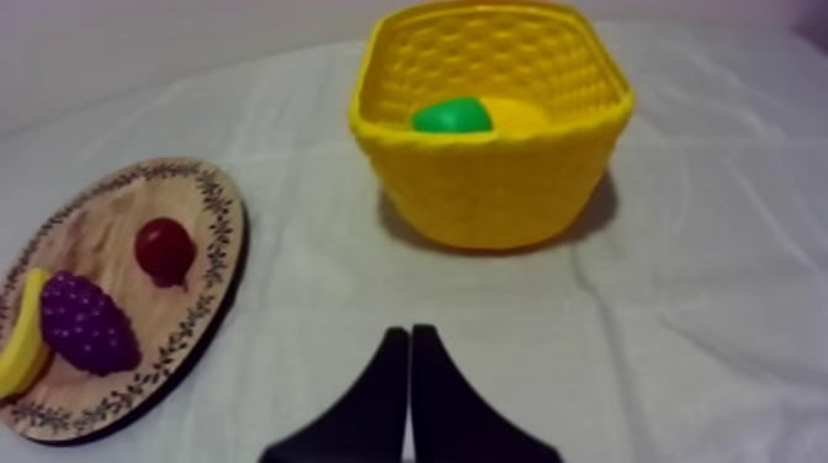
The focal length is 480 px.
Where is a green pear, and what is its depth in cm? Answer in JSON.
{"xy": [452, 116], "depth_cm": 35.4}
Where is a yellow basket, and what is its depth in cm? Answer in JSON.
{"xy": [493, 185], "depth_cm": 27.2}
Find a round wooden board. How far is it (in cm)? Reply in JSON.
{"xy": [110, 222], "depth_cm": 39.5}
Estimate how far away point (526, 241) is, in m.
0.32
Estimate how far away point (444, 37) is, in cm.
40.7
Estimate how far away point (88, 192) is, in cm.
42.4
